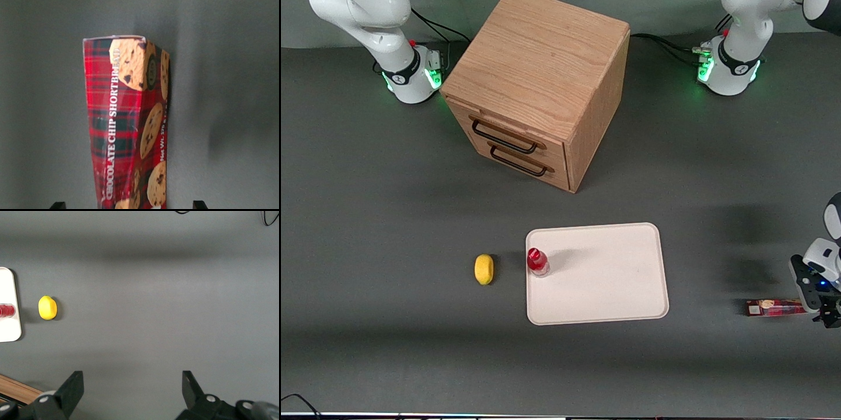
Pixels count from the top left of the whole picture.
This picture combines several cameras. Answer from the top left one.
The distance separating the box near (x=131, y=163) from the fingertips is 4.0 cm.
